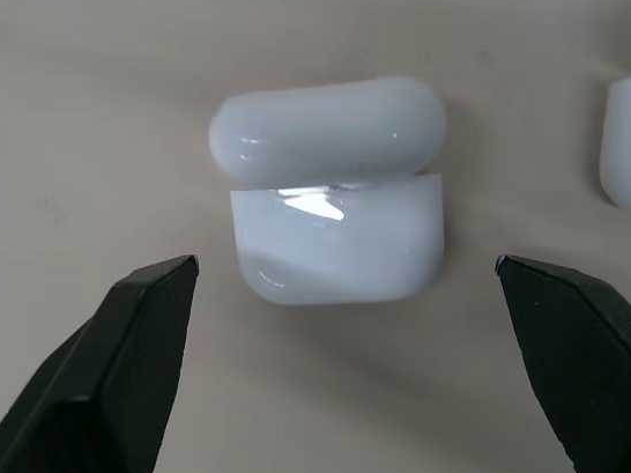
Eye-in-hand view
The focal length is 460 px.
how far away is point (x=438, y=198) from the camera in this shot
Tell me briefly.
Estimated at 10.1 cm.

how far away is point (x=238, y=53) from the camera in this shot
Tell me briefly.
Estimated at 10.7 cm.

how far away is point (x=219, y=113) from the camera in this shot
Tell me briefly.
Estimated at 9.6 cm.

